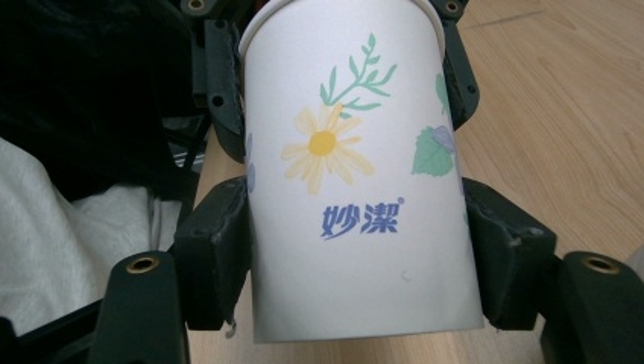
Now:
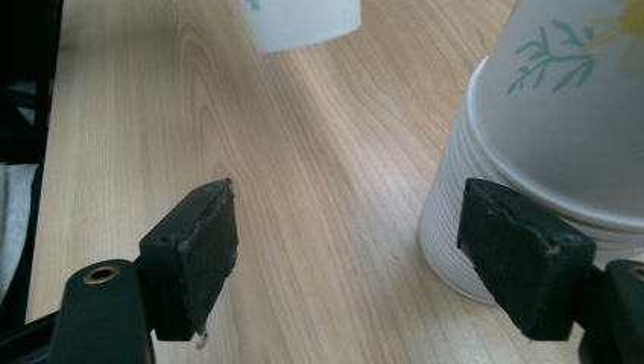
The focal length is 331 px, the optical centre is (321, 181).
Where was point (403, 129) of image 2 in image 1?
hidden
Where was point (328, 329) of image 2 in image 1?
out of view
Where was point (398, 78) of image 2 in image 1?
[529, 176]
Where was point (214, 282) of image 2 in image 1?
on the gripper
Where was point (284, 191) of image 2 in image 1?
hidden
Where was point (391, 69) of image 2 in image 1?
[521, 165]
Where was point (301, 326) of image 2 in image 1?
out of view
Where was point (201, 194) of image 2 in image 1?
on the gripper
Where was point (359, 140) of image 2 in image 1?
hidden
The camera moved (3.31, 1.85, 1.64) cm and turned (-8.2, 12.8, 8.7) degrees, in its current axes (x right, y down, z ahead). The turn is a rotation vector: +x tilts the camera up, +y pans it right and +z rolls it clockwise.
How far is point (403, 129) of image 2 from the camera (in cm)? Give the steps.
Same point in image 1: hidden, so can't triangulate
Depth ~ 22.1 cm
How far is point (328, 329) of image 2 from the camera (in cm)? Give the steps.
Same point in image 1: out of view, so can't triangulate
Depth ~ 16.5 cm
